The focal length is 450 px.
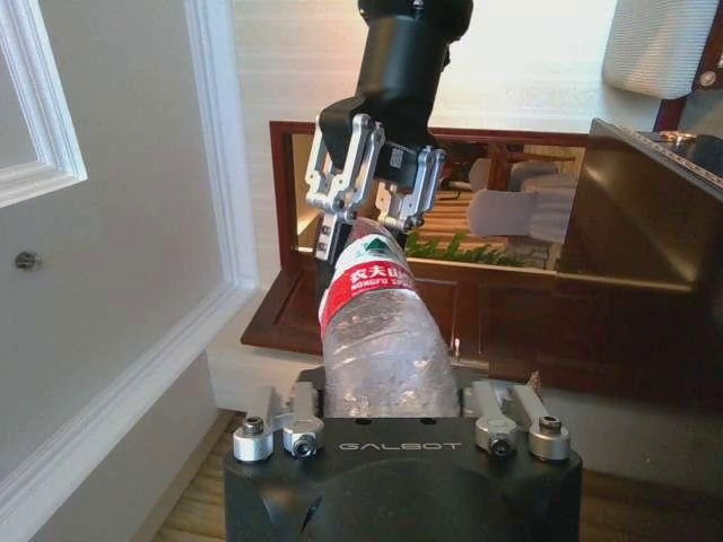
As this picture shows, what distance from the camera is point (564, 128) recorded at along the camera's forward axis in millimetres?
1910

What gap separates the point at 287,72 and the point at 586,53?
129.5cm

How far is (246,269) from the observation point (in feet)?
8.80

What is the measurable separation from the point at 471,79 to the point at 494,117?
0.19 metres

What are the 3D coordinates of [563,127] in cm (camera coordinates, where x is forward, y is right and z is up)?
(191.0, 86.0, 64.4)

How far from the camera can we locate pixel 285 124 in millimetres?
2177

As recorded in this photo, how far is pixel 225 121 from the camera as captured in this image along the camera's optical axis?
225.4cm

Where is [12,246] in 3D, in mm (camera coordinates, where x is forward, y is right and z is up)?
(1408, -1120, 94)

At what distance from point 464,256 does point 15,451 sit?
2.08 m

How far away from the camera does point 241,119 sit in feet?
7.36

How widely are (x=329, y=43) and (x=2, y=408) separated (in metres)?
1.91

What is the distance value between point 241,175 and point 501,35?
1422 mm

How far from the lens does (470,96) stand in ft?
6.39

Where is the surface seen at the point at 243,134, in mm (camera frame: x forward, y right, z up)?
(2283, -618, 727)

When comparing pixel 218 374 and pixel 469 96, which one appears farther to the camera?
pixel 218 374

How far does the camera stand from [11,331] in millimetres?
1445

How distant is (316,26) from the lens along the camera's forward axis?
197.3cm

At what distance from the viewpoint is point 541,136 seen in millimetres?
1921

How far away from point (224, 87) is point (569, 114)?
161.3 centimetres
